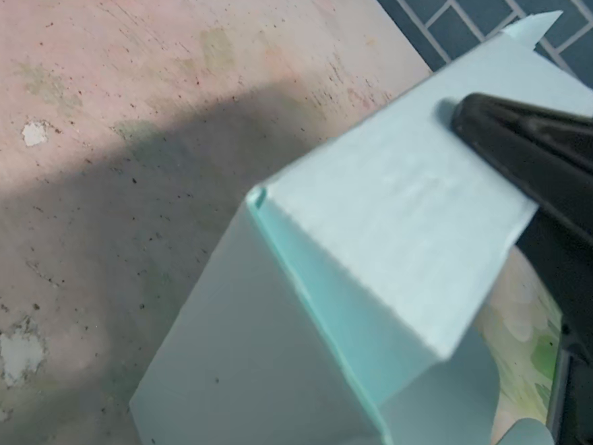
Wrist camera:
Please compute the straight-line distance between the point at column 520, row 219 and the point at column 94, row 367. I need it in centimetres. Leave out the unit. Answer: 13.5
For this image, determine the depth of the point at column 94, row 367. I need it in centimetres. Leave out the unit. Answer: 15.1
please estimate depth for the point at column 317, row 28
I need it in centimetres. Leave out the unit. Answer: 46.3
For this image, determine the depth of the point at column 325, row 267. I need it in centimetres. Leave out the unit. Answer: 7.8
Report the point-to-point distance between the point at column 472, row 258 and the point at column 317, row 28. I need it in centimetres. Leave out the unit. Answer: 41.0
